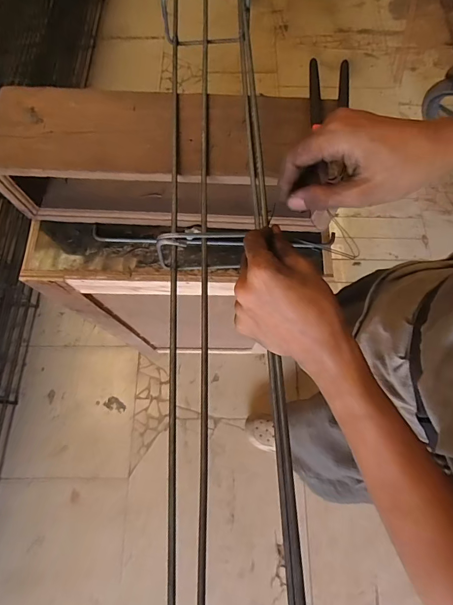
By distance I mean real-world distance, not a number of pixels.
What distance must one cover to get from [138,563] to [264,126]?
1.412m

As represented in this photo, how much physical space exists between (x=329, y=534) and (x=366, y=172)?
150.5cm

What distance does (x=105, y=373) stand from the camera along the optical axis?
4.717 ft

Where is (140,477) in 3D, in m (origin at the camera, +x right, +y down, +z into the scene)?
(-0.304, 0.600, 1.363)

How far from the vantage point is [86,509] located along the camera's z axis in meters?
1.310

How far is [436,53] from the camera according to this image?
6.268 feet

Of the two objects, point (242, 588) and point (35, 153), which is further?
point (242, 588)

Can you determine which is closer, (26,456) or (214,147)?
(214,147)

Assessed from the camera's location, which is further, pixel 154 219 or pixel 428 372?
pixel 154 219

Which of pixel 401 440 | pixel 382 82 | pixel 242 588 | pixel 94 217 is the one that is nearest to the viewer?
pixel 401 440

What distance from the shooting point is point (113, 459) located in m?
1.362

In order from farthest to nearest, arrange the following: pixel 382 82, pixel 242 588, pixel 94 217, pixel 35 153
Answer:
1. pixel 382 82
2. pixel 242 588
3. pixel 94 217
4. pixel 35 153

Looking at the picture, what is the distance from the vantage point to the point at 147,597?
128.5 cm

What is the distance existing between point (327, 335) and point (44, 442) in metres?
1.381

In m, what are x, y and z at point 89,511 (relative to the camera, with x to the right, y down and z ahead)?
(-0.460, 0.687, 1.311)

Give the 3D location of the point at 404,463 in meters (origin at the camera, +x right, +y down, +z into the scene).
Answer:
(0.124, 0.109, 0.269)

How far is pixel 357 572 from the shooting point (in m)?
1.360

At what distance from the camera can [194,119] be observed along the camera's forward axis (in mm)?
466

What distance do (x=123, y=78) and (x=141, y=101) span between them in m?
1.969

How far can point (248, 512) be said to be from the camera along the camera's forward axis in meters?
1.362

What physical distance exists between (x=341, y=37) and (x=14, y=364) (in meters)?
2.293

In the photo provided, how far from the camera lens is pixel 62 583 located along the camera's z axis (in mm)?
1261

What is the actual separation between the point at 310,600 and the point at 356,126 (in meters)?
1.487
